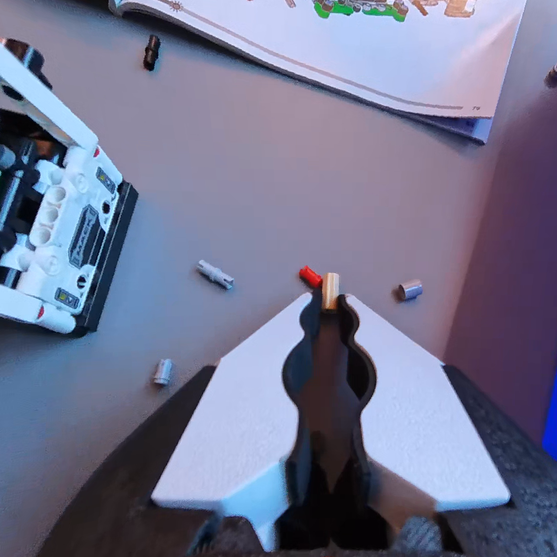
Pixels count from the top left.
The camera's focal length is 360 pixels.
Which one's nearer, pixel (223, 347) or pixel (373, 389)? Reply in plain English.
=> Checking pixel (223, 347) against pixel (373, 389), the one with less depth is pixel (373, 389).
Range to pixel (85, 389), in metres? Reply in plain English.
=> Relative to the camera, pixel (85, 389) sits at a depth of 0.147 metres.
What's the distance between pixel (373, 389) and pixel (85, 389), in metres? Reply in plain English.
=> The distance of pixel (373, 389) from pixel (85, 389) is about 0.118 metres.
Out of pixel (205, 409) and pixel (494, 157), which is closer in? Reply in plain English.
=> Comparing pixel (205, 409) with pixel (494, 157), the nearer to the camera is pixel (205, 409).
Along the viewing direction, how far away is pixel (321, 239), in metres? Reply in plain English.
=> The distance between the lens and pixel (321, 239) is 0.165 metres.
